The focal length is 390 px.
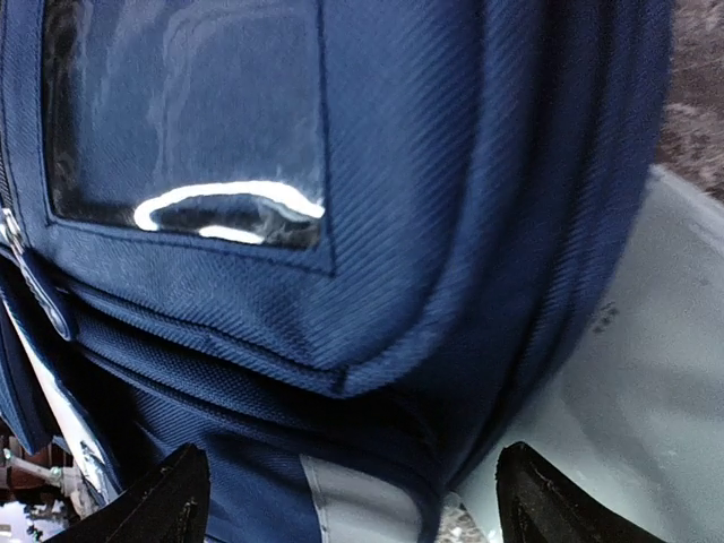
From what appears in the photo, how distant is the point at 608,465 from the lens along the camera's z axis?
10.7 centimetres

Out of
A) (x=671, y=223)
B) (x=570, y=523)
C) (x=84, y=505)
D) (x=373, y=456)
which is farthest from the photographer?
(x=84, y=505)

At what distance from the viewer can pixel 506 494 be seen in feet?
0.289

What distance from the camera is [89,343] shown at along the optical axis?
9.9 centimetres

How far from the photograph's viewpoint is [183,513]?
7.9 centimetres

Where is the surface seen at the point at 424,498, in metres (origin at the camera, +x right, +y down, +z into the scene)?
(0.019, 0.058, 0.087)

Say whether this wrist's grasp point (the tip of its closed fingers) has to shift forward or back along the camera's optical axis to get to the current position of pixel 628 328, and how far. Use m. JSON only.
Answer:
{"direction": "forward", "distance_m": 0.021}

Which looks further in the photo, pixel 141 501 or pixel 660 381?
pixel 660 381

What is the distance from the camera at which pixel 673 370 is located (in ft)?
0.326

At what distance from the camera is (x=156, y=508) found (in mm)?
66

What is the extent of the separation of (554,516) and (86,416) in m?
0.149

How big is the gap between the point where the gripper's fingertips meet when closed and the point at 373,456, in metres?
0.012

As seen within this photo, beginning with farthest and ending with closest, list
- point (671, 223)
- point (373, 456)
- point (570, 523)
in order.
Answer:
point (671, 223), point (373, 456), point (570, 523)

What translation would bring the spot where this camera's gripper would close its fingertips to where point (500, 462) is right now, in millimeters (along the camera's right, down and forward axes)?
(43, 3, 4)

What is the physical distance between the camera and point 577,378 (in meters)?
0.123

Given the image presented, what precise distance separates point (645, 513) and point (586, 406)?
0.156ft

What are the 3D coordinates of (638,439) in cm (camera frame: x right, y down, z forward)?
(10.1, 5.9, 10.1)

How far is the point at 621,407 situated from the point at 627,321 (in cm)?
3.1

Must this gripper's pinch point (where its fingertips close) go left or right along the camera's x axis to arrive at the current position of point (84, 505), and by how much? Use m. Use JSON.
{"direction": "left", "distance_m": 0.592}

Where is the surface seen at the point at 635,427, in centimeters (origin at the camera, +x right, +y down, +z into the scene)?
(10.0, 5.5, 10.4)

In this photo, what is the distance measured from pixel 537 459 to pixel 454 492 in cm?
10.6

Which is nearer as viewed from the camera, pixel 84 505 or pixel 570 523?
pixel 570 523

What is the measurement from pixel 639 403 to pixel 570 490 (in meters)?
0.070

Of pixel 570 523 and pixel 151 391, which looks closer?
pixel 570 523

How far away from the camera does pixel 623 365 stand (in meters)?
0.113

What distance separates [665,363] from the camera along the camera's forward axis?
4.03 inches
